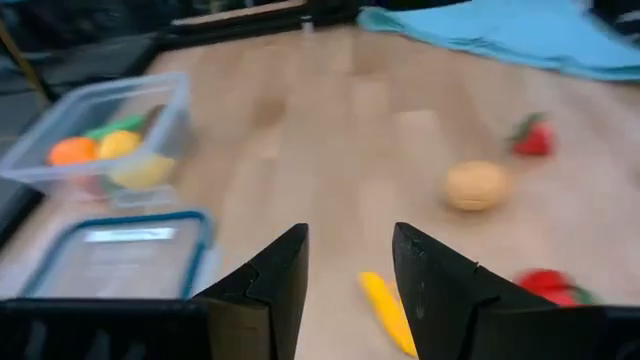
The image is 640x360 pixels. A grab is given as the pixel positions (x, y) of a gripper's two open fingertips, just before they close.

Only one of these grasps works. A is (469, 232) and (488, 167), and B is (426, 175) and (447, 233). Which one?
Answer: A

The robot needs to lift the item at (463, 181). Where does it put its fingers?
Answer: [[424, 190], [521, 189]]

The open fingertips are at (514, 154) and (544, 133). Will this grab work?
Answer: Yes

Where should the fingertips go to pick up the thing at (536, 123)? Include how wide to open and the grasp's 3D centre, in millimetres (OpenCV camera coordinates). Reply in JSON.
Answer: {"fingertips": [[500, 137], [563, 152]], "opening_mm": 54, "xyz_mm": [199, -37, 308]}

